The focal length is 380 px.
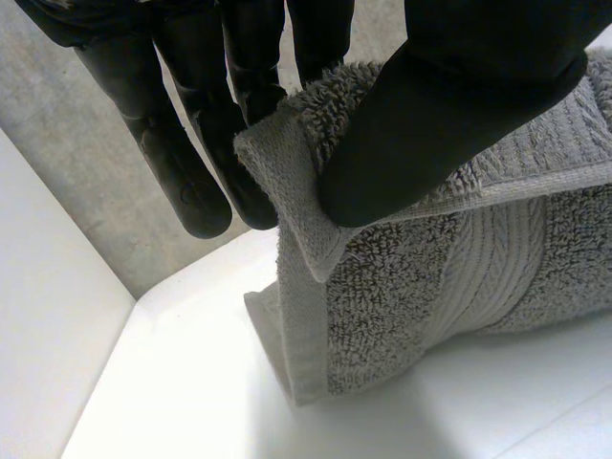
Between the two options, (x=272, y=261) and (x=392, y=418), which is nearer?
(x=392, y=418)

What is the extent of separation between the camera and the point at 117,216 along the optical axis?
24.11 inches

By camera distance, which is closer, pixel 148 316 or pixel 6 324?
pixel 6 324

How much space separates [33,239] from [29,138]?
0.192 m

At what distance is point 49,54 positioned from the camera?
0.537m

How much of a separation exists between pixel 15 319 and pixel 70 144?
310mm

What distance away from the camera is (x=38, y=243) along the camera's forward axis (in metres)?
0.470

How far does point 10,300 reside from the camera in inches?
14.75

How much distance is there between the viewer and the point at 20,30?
523 mm

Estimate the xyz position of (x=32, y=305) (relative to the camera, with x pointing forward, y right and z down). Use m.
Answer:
(0.401, -0.295, 0.079)

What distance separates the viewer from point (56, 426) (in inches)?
13.40

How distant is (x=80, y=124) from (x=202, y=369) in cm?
44.5

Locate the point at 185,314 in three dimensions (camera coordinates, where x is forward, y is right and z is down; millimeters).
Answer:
(475, -154, 103)

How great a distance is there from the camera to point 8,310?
36.5 cm

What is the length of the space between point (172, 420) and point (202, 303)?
0.637 feet

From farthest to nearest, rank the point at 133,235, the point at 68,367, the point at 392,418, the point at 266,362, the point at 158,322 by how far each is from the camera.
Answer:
1. the point at 133,235
2. the point at 158,322
3. the point at 68,367
4. the point at 266,362
5. the point at 392,418

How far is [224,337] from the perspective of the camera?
0.373 meters

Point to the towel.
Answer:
[459, 259]
